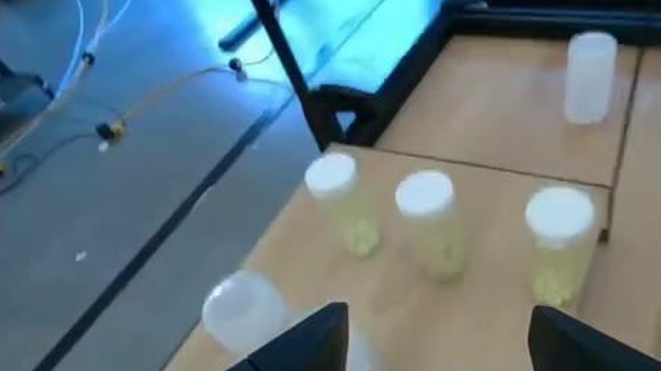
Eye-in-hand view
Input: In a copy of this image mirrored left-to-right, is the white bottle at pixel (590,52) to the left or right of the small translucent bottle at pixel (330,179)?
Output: left
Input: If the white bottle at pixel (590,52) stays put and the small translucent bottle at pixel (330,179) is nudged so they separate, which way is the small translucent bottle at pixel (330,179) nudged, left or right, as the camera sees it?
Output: left
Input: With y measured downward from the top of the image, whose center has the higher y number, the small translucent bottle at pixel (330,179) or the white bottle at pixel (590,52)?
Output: the small translucent bottle
